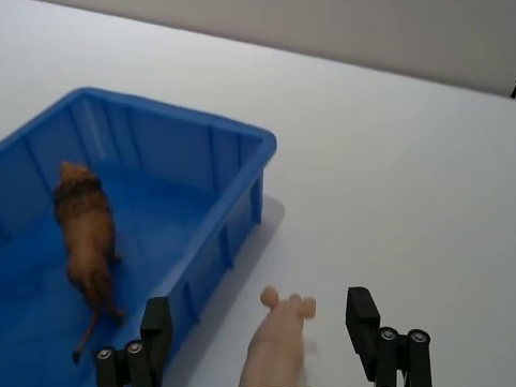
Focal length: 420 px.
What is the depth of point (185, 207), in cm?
34.1
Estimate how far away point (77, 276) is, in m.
0.25
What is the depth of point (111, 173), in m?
0.37
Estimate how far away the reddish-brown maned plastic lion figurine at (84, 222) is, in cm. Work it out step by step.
True size ≈ 9.7 cm
Opposite edges: (76, 164), (99, 317)
Apparent size = √((99 − 76)² + (317 − 164)²) = 155 px
Distance = focal length × true size / apparent size = 420 × 9.7 / 155 = 26.3 cm
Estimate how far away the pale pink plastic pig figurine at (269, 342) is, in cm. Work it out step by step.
True size ≈ 2.6 cm
Opposite edges: (252, 338), (303, 351)
Apparent size = √((303 − 252)² + (351 − 338)²) = 53 px
Distance = focal length × true size / apparent size = 420 × 2.6 / 53 = 20.6 cm
